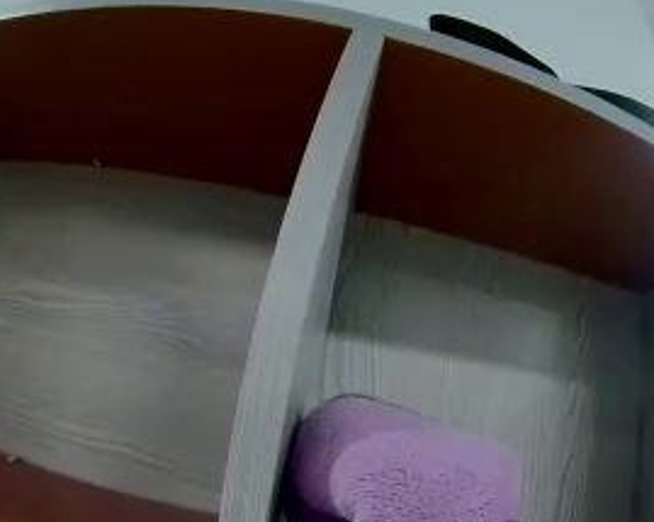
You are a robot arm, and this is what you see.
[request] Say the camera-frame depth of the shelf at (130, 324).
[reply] Roughly 22.5cm
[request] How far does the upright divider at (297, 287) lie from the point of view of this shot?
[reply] Roughly 9.2cm
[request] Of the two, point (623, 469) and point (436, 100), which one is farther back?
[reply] Point (623, 469)
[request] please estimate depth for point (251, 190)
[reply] Roughly 25.8cm
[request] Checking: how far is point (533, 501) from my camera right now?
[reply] Roughly 17.8cm
